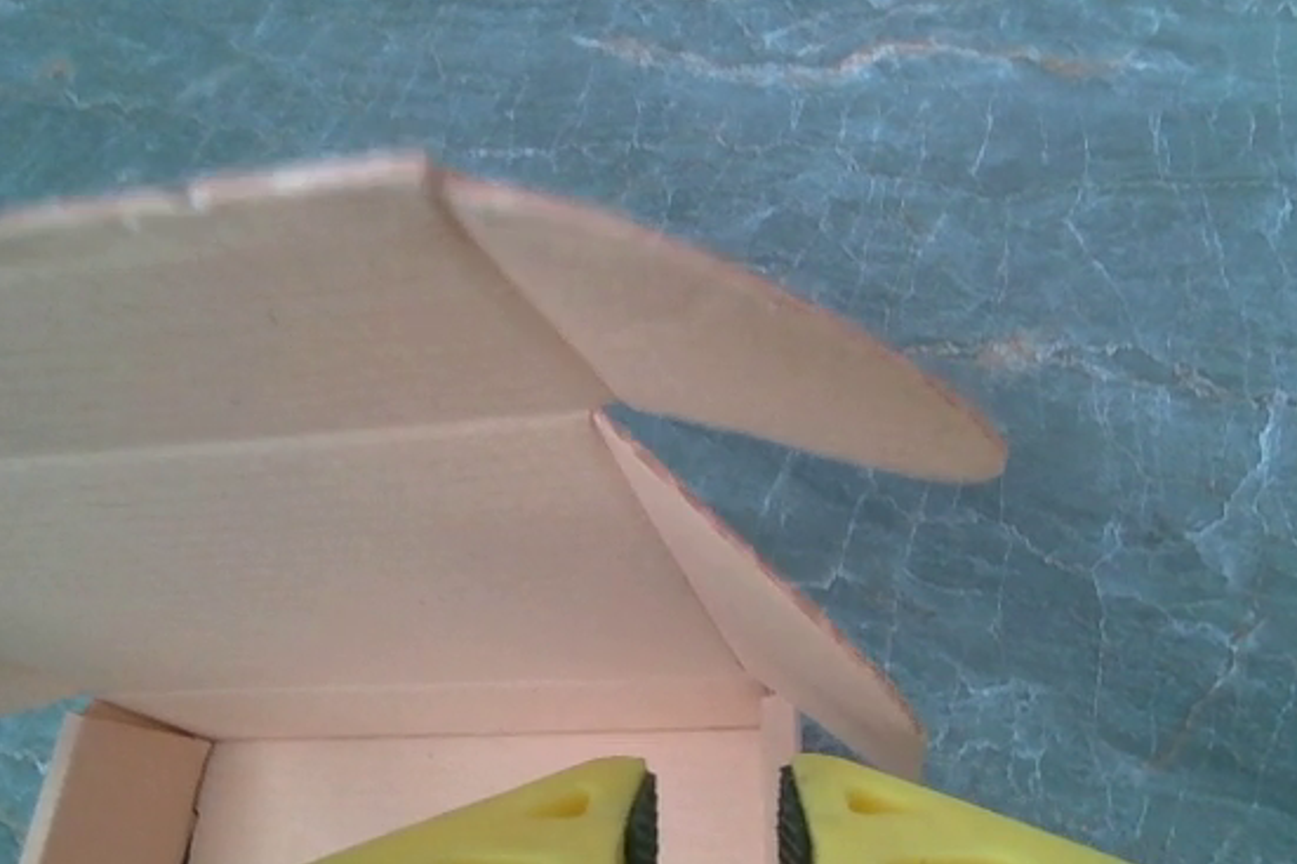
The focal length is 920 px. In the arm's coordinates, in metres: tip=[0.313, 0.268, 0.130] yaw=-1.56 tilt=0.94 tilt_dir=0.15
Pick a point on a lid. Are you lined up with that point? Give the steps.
Lid: pixel (307, 436)
Spot straight below the gripper: (820, 858)
Offset right in the picture ≈ -0.037 m
Offset up in the picture ≈ 0.031 m
Picture right, in the arm's axes = (cos(yaw), sin(yaw)) = (cos(-1.56), sin(-1.56)) = (0.011, -1.000)
Picture up, in the arm's axes = (-sin(yaw), cos(yaw)) = (1.000, 0.011)
Move = offset right · picture right + offset up · picture up = -0.037 · (0.011, -1.000) + 0.031 · (1.000, 0.011) = (0.031, 0.037) m
Goal = tip + move = (0.313, 0.268) + (0.031, 0.037) = (0.344, 0.305) m
Distance to move = √(0.031² + 0.037²) = 0.048 m
Lined up (within 0.02 m)? 0.048 ≥ 0.02, so no
